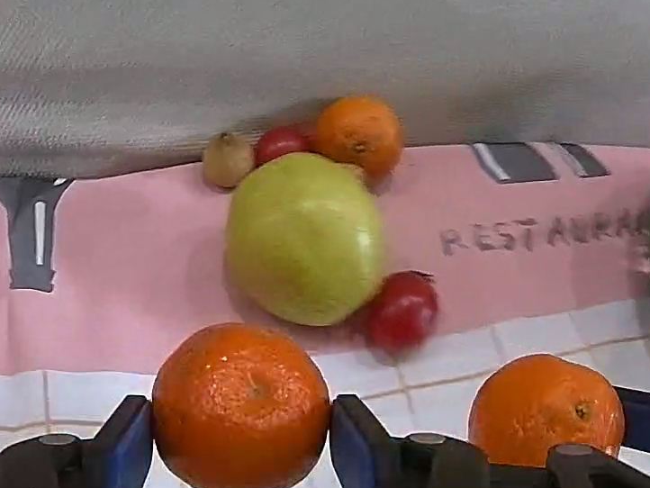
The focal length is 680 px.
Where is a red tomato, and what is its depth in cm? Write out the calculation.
Pixel: (401, 311)
Opposite edges: (401, 272), (401, 350)
Span in the image = 350 − 272 = 78 px
Actual span ≈ 3.2 cm
Depth = focal length × actual span ÷ span in the image = 680 × 3.2 ÷ 78 = 27.9 cm
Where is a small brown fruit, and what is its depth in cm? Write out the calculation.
Pixel: (229, 158)
Opposite edges: (227, 133), (227, 189)
Span in the image = 189 − 133 = 56 px
Actual span ≈ 2.7 cm
Depth = focal length × actual span ÷ span in the image = 680 × 2.7 ÷ 56 = 32.8 cm
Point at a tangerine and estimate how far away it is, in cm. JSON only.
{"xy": [239, 411], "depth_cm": 13.3}
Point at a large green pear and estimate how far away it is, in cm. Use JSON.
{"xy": [304, 239], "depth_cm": 24.8}
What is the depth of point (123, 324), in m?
0.261
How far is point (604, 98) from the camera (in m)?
0.372
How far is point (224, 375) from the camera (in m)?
0.138
